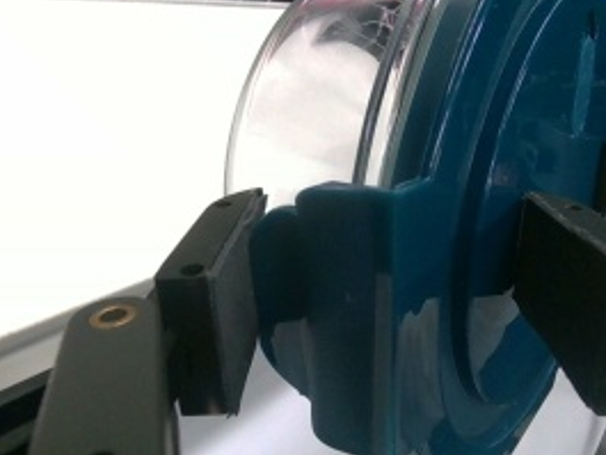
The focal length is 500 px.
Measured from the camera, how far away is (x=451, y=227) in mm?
88

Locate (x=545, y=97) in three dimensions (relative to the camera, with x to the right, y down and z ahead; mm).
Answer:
(53, -28, 103)

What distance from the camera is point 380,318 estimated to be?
81mm

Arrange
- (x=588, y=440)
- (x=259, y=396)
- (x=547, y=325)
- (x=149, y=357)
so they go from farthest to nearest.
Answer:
(x=588, y=440)
(x=259, y=396)
(x=547, y=325)
(x=149, y=357)

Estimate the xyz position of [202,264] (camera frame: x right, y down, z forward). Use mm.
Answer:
(-15, 6, 77)

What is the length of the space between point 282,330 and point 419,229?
1.49 inches

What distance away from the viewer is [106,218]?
406 millimetres

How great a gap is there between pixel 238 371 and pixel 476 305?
4.8cm

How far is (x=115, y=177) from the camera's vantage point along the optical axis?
1.425ft

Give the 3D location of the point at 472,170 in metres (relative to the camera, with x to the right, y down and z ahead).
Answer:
(0.031, -0.011, 0.089)

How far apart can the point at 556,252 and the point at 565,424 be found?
0.527 meters

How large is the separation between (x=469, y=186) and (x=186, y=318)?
5.5 centimetres

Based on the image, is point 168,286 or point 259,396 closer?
point 168,286

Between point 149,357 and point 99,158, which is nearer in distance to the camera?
point 149,357

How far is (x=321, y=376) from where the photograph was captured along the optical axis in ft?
0.297

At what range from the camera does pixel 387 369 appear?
0.084m

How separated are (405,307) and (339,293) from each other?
11 mm

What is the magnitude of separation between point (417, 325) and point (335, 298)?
0.016m

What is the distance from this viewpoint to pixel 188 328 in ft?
0.251

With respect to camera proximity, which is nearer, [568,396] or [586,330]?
[586,330]

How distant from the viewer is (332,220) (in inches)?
3.17

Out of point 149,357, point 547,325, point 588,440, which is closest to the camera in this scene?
point 149,357

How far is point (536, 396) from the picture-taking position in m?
0.144
